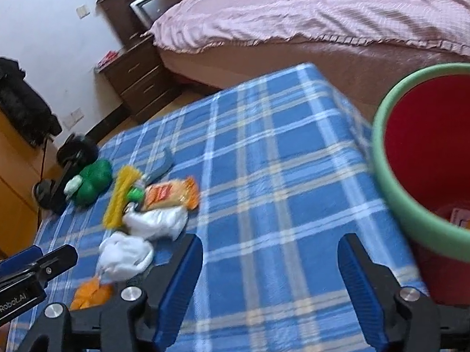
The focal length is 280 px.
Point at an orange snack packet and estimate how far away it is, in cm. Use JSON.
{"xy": [176, 192], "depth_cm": 30.4}
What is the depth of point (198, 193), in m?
0.32
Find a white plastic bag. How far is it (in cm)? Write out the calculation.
Position in the image: (155, 224)
Edge pixels: (155, 209), (155, 239)
Size in the image = 239 - 209 = 30 px
Real size ~ 3.1 cm
Distance = focal length * real size / size in the image = 280 * 3.1 / 30 = 28.9 cm
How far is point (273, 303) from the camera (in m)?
0.20
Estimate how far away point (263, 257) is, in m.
0.23
